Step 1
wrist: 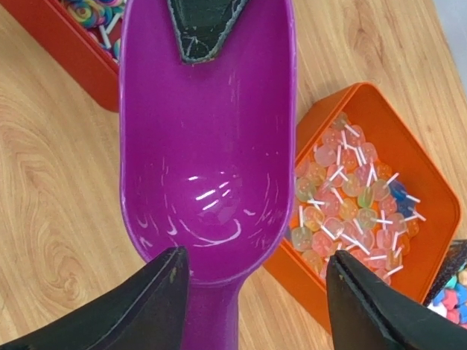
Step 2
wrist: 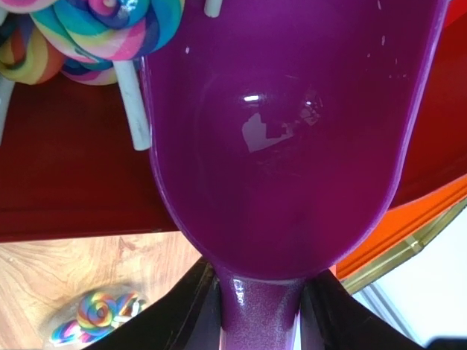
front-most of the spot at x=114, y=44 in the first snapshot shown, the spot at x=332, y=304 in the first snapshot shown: The spot at x=332, y=304 in the first snapshot shown
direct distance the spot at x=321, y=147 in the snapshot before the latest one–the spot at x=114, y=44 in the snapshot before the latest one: 209mm
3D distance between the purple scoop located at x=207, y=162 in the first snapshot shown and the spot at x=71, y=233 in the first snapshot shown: 204mm
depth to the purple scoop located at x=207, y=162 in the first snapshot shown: 174mm
